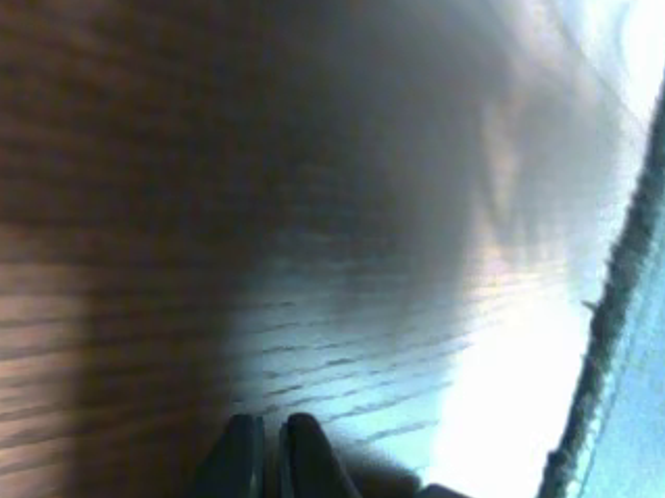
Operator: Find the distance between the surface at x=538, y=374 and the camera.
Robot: 413 mm.
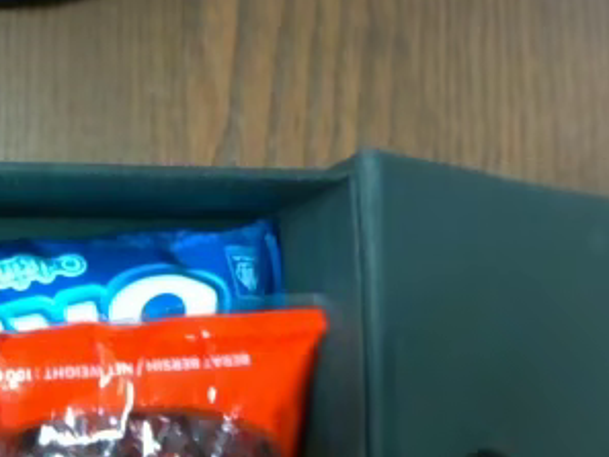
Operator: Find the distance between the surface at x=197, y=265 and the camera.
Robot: 180 mm.
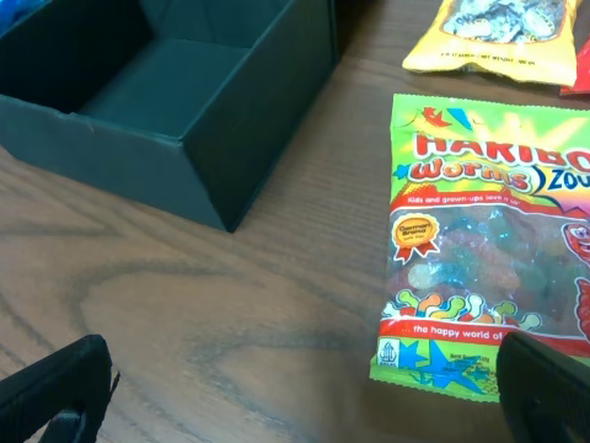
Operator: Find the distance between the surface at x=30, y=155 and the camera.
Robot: 289 mm.
